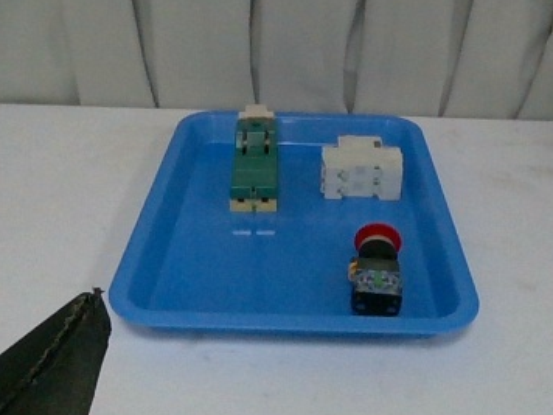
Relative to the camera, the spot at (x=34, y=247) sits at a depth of 54.5 cm.
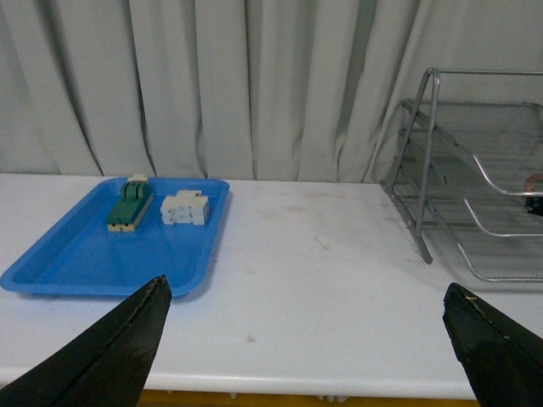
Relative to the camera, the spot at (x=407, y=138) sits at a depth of 61.9 cm.
